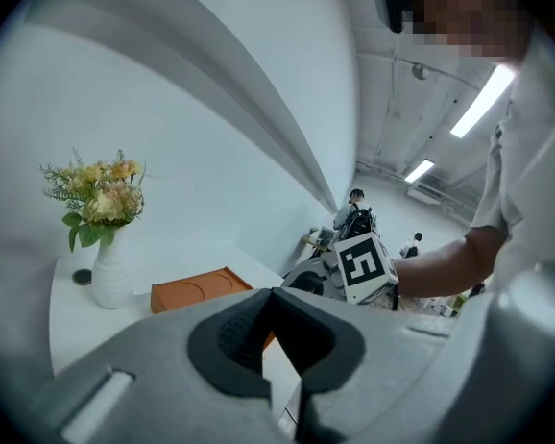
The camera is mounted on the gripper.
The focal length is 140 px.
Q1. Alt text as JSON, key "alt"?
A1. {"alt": "Fisheye view past dark gripper fingers toward a white surface with flowers and an orange-brown object, with people in a bright room."}

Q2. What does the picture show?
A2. A wide-angle gripper view of a bright white room, with flowers in a white vase and an orange-brown tray-like object on a white surface, and a person's arm near a device with a black-and-white marker.

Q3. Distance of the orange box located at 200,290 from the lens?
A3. 32.2 cm

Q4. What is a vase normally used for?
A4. It is normally used for holding and displaying flowers.

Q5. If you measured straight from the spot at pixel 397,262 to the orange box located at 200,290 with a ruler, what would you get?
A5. 44.8 cm

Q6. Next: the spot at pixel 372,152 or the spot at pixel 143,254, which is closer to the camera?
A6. the spot at pixel 143,254

